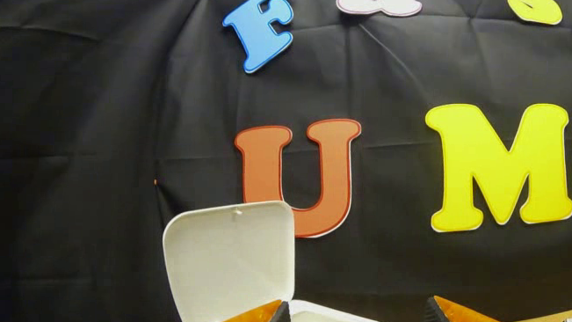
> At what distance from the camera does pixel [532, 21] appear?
50.1 centimetres
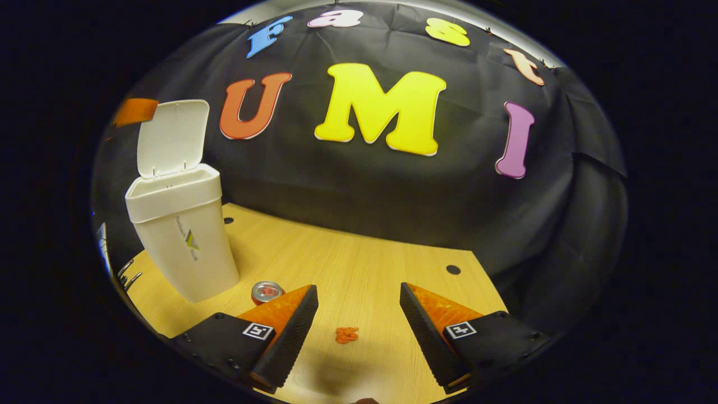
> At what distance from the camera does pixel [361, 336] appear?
25.8 centimetres
